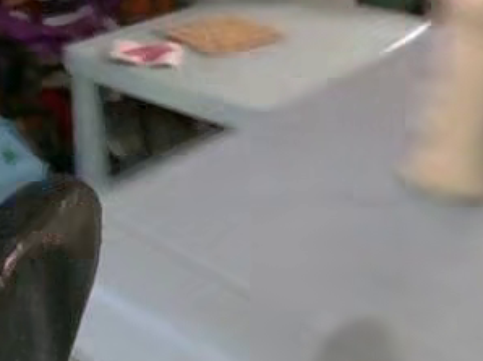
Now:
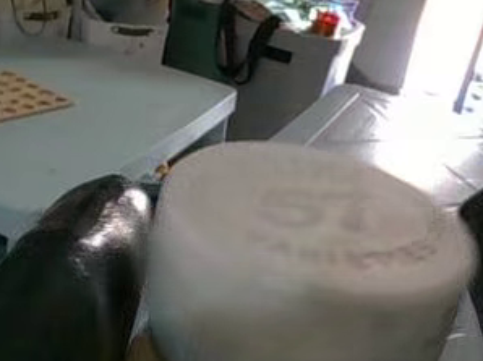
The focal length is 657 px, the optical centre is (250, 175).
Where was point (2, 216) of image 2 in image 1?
[240, 118]
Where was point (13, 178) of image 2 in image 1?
[246, 91]
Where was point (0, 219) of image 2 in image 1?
[239, 121]
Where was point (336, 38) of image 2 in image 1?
out of view
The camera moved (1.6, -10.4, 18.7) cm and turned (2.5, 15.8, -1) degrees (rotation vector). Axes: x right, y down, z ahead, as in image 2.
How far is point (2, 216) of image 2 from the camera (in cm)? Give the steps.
Same point in image 1: (240, 118)
Lens distortion: small
Corrected for the turn = (240, 118) rotated by (-2.5, -15.8, 1) degrees = (54, 143)
Disparity in y = 143 - 216 = -73 px
Pixels from centre = 143 - 175 = -32 px
Depth = (focal length * move down - pixels from centre * move ahead) / disparity = (657 * (-10.4) - (-32) * 18.7) / (-73) = (-6832.8 - (-598.4)) / (-73) = -6234.4 / (-73) = 85.4 cm
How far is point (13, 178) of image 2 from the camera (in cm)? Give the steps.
Same point in image 1: (246, 91)
Lens distortion: small
Corrected for the turn = (246, 91) rotated by (-2.5, -15.8, 1) degrees = (62, 116)
Disparity in y = 116 - 178 = -62 px
Pixels from centre = 116 - 175 = -59 px
Depth = (focal length * move down - pixels from centre * move ahead) / disparity = (657 * (-10.4) - (-59) * 18.7) / (-62) = (-6832.8 - (-1103.3)) / (-62) = -5729.5 / (-62) = 92.4 cm
